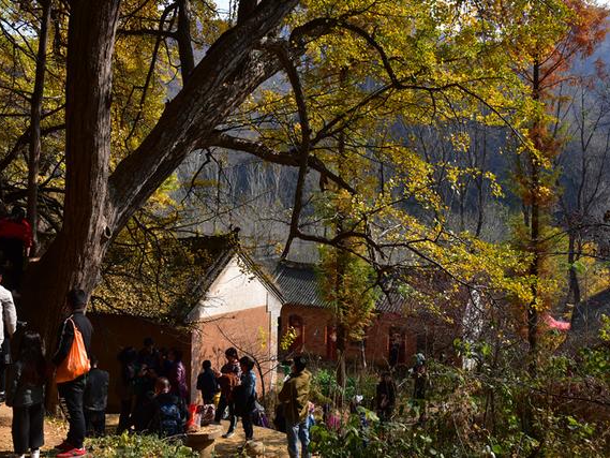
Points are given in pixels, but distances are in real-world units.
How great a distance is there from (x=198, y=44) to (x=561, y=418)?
29.4 feet

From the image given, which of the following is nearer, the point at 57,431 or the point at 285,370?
the point at 57,431

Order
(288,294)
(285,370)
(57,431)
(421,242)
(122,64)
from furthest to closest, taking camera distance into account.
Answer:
1. (288,294)
2. (285,370)
3. (122,64)
4. (421,242)
5. (57,431)

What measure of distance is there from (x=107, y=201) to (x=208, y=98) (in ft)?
5.22

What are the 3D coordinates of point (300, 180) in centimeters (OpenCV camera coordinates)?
(-5, -60, 784)

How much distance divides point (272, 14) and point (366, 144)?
459cm

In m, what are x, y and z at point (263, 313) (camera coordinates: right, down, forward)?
(-1.34, 2.72, 20.34)

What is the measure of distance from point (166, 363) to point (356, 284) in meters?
9.17

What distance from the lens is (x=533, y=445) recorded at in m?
6.32

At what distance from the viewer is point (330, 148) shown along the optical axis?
35.7ft

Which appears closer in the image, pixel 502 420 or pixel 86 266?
pixel 86 266

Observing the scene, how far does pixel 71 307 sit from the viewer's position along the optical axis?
624cm

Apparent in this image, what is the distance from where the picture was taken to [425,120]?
10.6 metres

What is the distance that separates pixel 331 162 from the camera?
1257cm

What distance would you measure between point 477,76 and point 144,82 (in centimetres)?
670

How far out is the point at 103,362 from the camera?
16.1 m

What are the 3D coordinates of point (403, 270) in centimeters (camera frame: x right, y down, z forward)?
(170, 72, 1099)

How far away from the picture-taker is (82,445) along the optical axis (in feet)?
21.0

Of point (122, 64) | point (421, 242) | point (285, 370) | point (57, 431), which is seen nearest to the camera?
point (57, 431)

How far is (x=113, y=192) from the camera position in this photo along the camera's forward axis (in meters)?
6.97

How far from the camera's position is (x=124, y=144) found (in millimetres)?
11459

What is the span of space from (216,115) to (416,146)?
522 centimetres

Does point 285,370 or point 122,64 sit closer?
point 122,64
